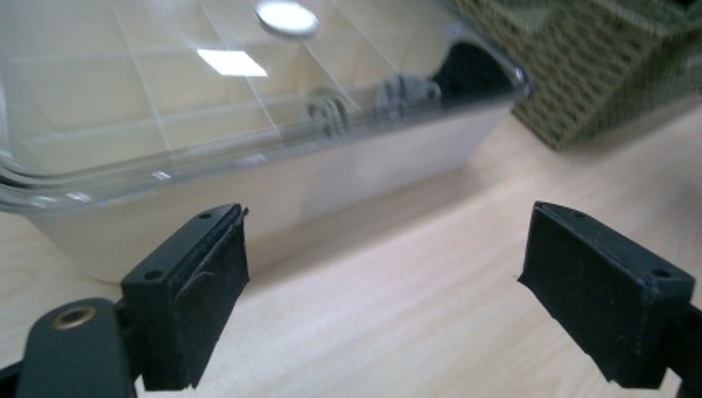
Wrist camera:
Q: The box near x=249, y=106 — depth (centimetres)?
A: 21.4 centimetres.
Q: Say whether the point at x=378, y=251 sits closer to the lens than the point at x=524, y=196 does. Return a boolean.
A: True
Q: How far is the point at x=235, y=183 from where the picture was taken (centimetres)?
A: 16.1 centimetres.
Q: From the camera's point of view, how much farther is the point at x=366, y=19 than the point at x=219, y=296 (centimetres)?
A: 27.4 centimetres.
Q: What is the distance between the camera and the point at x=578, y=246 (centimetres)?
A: 7.7 centimetres.
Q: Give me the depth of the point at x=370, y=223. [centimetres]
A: 24.1 centimetres.
